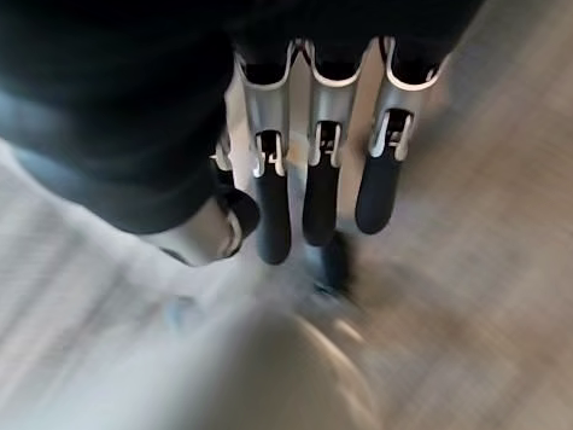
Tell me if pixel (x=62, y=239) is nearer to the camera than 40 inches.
yep
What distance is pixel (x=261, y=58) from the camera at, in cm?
12.2
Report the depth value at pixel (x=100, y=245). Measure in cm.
62.4
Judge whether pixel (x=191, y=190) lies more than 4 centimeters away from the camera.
yep
